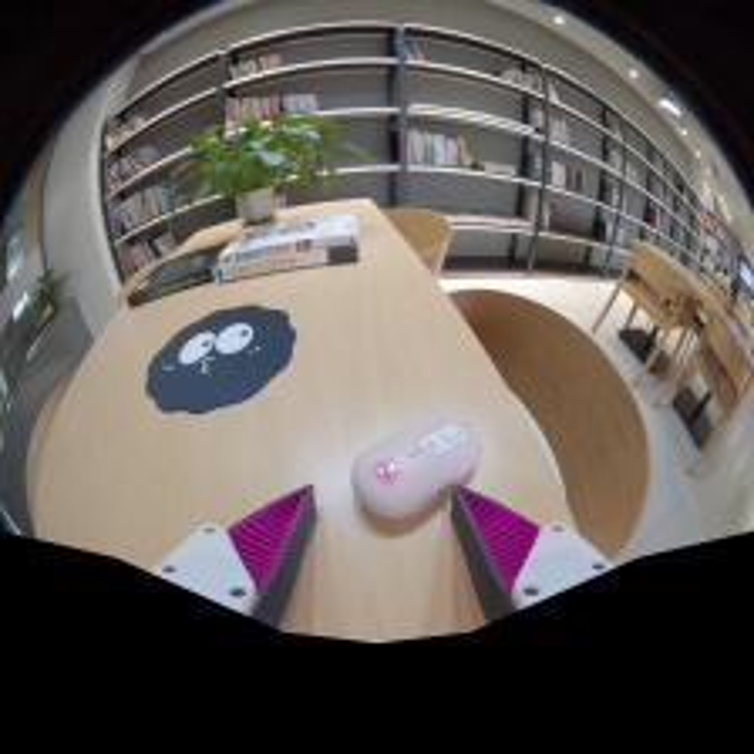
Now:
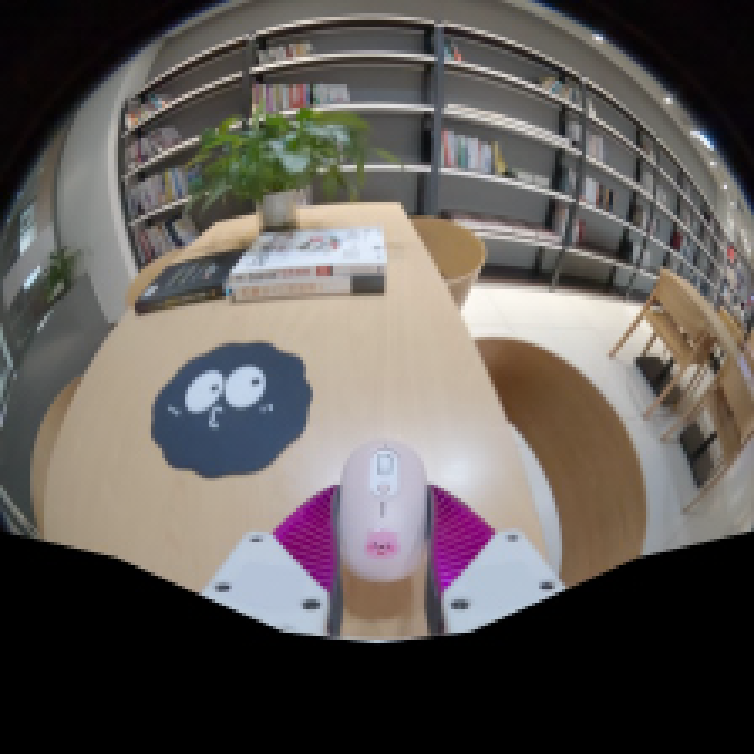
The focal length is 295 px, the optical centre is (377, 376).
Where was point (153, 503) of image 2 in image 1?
[143, 447]
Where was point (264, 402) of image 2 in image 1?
[252, 346]
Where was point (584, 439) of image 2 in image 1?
[564, 371]
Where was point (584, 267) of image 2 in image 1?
[558, 250]
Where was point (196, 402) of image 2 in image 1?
[189, 356]
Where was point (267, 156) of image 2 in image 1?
[248, 155]
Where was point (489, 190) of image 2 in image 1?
[458, 183]
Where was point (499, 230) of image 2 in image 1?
[471, 221]
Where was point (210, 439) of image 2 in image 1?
[201, 382]
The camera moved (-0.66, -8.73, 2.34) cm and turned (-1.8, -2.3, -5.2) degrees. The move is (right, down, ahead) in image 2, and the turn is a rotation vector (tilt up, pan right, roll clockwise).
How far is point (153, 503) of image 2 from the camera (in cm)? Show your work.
Match in image 1: (143, 447)
Lens distortion: too large to triangulate
Estimated depth ≈ 21.5 cm
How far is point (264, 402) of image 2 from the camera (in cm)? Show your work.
Match in image 1: (252, 346)
Lens distortion: too large to triangulate
Estimated depth ≈ 31.1 cm
